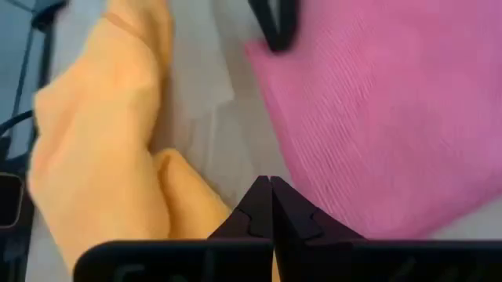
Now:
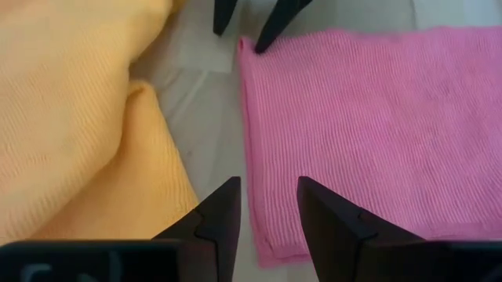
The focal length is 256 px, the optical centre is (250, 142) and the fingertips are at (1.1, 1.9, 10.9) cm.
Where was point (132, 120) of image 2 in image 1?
[171, 189]
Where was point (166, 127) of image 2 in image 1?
[202, 181]
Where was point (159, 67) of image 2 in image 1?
[175, 129]
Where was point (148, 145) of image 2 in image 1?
[193, 207]
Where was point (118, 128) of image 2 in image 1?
[161, 203]
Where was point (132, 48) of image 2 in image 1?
[142, 130]
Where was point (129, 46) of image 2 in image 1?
[138, 130]
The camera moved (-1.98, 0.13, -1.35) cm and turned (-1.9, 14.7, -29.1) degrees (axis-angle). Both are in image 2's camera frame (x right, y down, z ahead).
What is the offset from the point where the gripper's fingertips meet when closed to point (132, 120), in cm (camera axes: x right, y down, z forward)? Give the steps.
Same point in image 1: (171, 189)
Lens distortion: small
Corrected for the turn = (171, 189) rotated by (1.9, -14.7, 29.1) degrees = (81, 118)
Parallax in x = 81 - 132 = -51 px
Pixels from centre = 81 - 250 = -169 px
Depth = (focal length × move right - pixels from centre × move ahead) / parallax = (256 × (-1.98) - (-169) × (-1.35)) / (-51) = (-506.88 - 228.15) / (-51) = -735.03 / (-51) = 14.4 cm
Right of the camera = (x - centre x) × depth / focal length = (132 - 250) × 14.4 / 256 = -6.6 cm
Down from the camera = (y - centre y) × depth / focal length = (120 - 142) × 14.4 / 256 = -1.2 cm
From the fingertips = (right, down, depth) - fingertips = (-6.6, -1.2, 14.4) - (1.1, 1.9, 10.9) = (-7.7, -3.1, 3.5) cm
Between the fingers? no
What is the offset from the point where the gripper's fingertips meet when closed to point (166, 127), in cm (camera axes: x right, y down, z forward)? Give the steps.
Same point in image 1: (202, 181)
Lens distortion: small
Corrected for the turn = (202, 181) rotated by (1.9, -14.7, 29.1) degrees = (120, 128)
Parallax in x = 120 - 166 = -46 px
Pixels from centre = 120 - 250 = -130 px
Depth = (focal length × move right - pixels from centre × move ahead) / parallax = (256 × (-1.98) - (-130) × (-1.35)) / (-46) = (-506.88 - 175.5) / (-46) = -682.38 / (-46) = 14.8 cm
Right of the camera = (x - centre x) × depth / focal length = (166 - 250) × 14.8 / 256 = -4.9 cm
Down from the camera = (y - centre y) × depth / focal length = (127 - 142) × 14.8 / 256 = -0.9 cm
From the fingertips = (right, down, depth) - fingertips = (-4.9, -0.9, 14.8) - (1.1, 1.9, 10.9) = (-6.0, -2.8, 3.9) cm
Between the fingers? no
